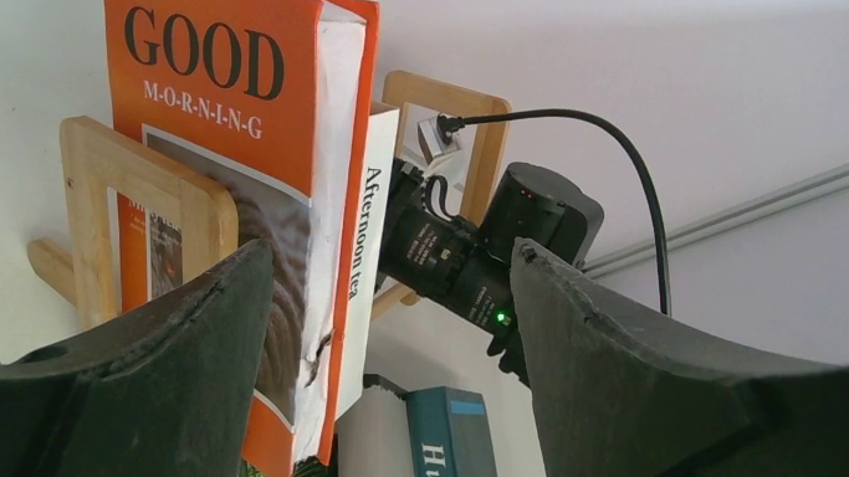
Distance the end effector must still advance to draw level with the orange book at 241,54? Approx. 11.0 centimetres
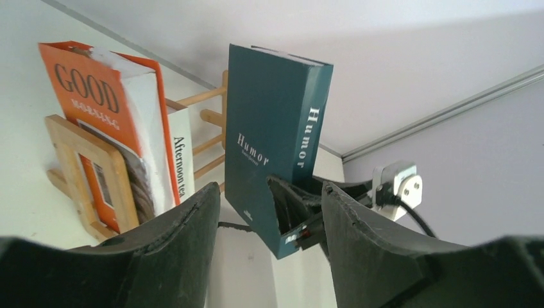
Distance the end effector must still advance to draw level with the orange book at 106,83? Approx. 13.2 centimetres
